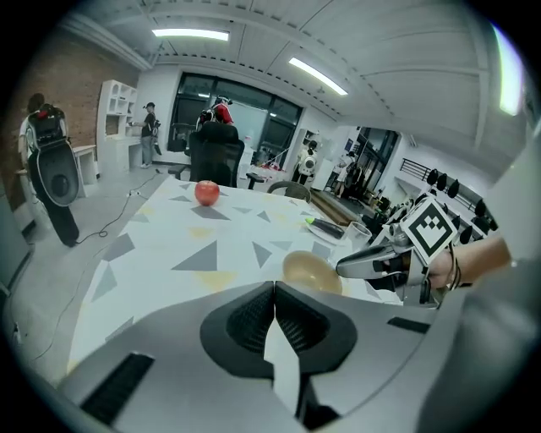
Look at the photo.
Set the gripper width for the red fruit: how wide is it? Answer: 7.5 cm.
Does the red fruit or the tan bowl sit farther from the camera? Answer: The red fruit.
